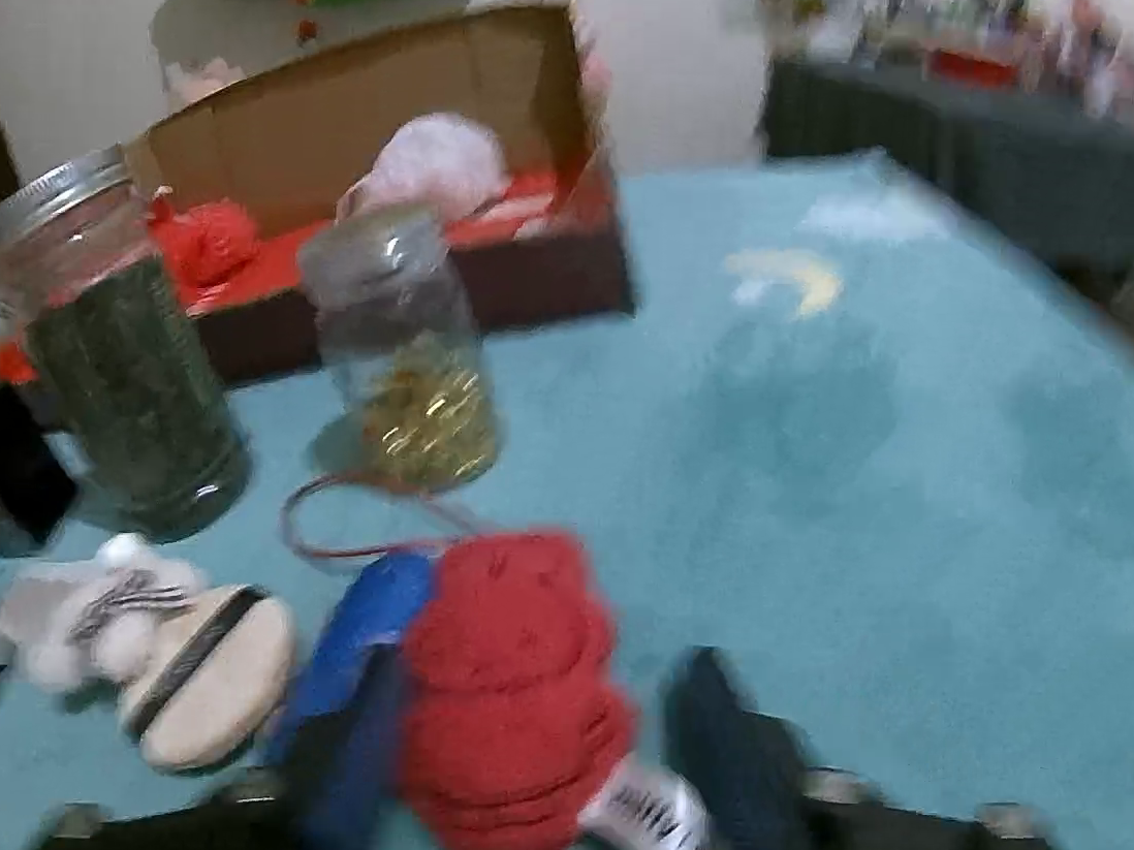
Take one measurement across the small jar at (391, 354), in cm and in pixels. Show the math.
Actual size ~ 4.2 cm
Opposite edges: (332, 372), (475, 330)
Size in pixels = sqrt((475 - 332)**2 + (372 - 330)**2) = 149 px
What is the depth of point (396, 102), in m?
0.40
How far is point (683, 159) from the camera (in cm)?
116.5
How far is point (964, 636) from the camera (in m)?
0.12
